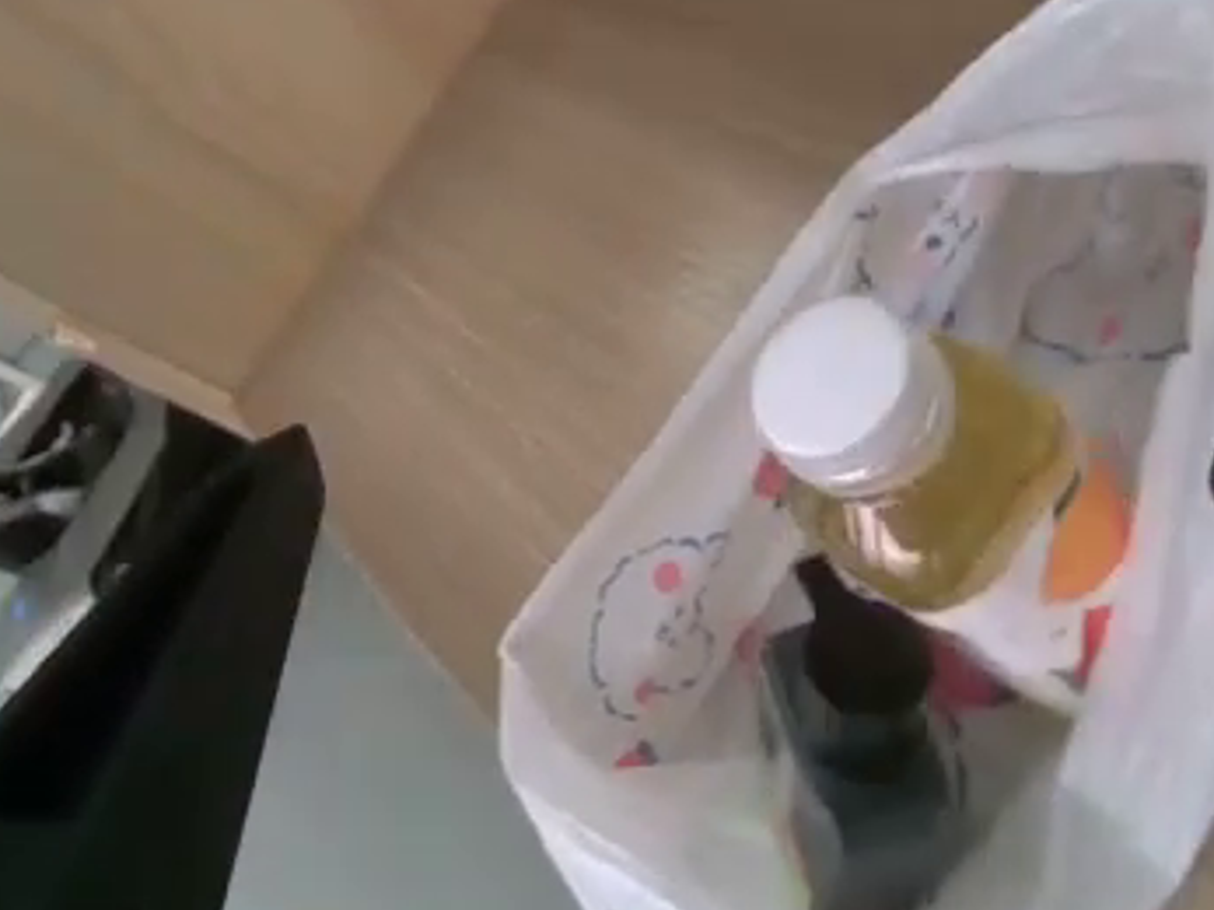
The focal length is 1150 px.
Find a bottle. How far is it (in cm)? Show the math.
Position in the image: (949, 502)
Edge pixels: (875, 593), (1019, 378)
Apparent size = √((1019 - 875)² + (593 - 378)²) = 259 px
Physical size ≈ 6.1 cm
Distance = focal length · physical size / apparent size = 1150 · 6.1 / 259 = 27.1 cm
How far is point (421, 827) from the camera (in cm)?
145.0
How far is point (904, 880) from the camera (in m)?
0.327
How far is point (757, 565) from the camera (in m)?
0.417
